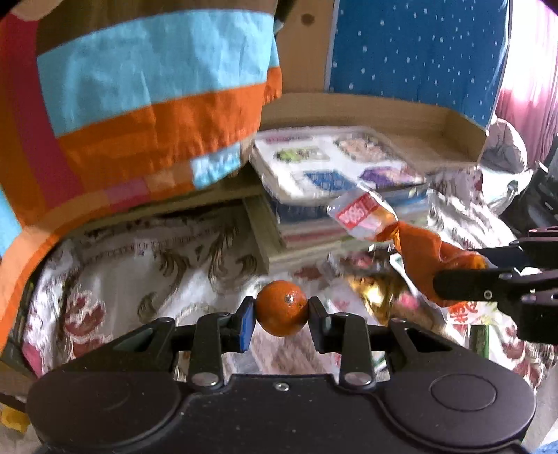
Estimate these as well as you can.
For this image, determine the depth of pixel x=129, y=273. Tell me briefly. 25.8 cm from the camera.
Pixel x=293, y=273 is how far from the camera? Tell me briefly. Its depth is about 28.5 cm.
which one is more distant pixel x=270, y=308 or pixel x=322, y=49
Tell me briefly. pixel x=322, y=49
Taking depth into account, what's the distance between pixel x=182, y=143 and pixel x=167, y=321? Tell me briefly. roughly 13.8 cm
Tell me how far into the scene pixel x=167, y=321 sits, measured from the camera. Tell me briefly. Roughly 9.4 cm from the viewpoint.
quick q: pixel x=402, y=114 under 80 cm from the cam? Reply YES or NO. YES
